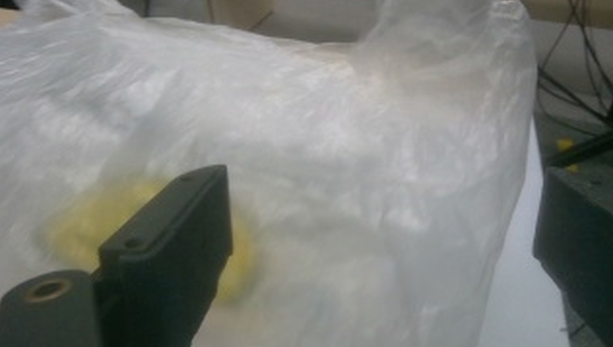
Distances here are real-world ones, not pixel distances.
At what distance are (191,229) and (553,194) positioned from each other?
77 millimetres

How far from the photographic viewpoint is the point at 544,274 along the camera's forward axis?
26.1 centimetres

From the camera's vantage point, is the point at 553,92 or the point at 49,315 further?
the point at 553,92

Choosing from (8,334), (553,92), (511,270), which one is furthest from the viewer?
(553,92)

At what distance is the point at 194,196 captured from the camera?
0.287 ft

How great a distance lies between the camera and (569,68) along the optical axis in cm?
163.7

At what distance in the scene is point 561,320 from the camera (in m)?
0.238

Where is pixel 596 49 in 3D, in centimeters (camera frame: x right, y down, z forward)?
(104.7, -44.8, 141.4)

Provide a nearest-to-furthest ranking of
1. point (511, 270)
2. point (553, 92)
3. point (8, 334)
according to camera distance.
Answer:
point (8, 334) → point (511, 270) → point (553, 92)

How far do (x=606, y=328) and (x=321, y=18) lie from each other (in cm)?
240.4

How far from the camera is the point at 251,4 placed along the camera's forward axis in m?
2.117

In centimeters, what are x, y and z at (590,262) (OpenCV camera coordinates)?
(5.4, 1.7, 7.6)

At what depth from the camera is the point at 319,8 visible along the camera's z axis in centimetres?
241.3

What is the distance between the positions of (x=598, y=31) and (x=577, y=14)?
4.53 inches

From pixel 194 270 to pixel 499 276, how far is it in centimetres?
23.3

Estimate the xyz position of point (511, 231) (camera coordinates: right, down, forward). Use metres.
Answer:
(0.145, 0.041, 0.287)

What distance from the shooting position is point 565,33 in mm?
1554

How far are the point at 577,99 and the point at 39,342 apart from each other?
1926 millimetres

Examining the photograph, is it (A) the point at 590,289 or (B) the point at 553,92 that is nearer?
(A) the point at 590,289

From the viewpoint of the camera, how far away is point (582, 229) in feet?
0.256

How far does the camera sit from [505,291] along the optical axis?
25.3 centimetres

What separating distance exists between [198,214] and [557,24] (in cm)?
175.1
